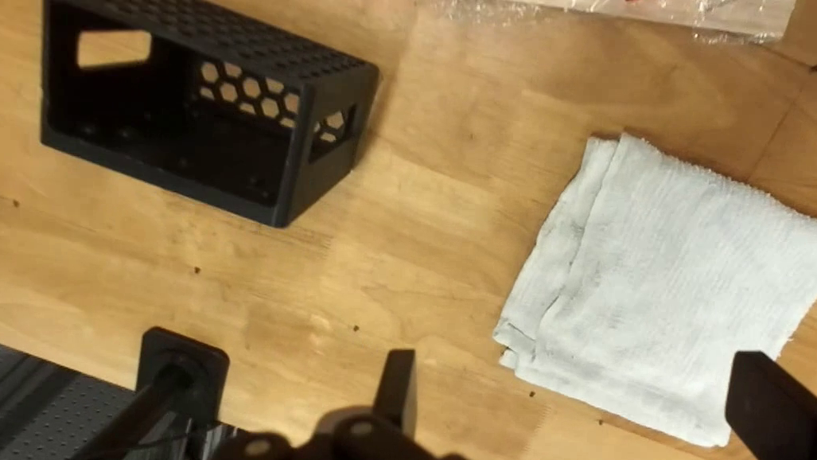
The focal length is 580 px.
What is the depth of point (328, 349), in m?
0.51
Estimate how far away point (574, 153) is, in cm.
41.2
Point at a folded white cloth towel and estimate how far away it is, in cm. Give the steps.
Location: (686, 279)
Edges: (536, 238), (782, 347)
Size in pixels = sqrt((782 - 536)^2 + (347 - 238)^2) = 269 px
Real size ≈ 20.4 cm
Depth = focal length * real size / size in pixels = 580 * 20.4 / 269 = 44.0 cm
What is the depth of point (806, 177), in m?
0.40
